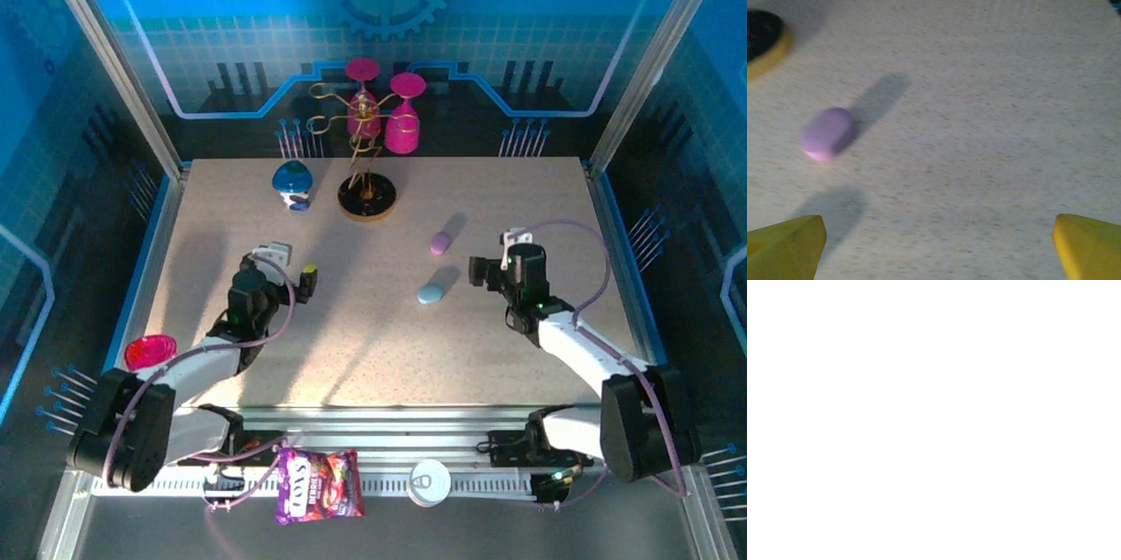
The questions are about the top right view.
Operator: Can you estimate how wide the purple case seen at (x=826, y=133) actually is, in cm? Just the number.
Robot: 5.7
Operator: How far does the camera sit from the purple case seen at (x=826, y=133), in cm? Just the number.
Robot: 22.6
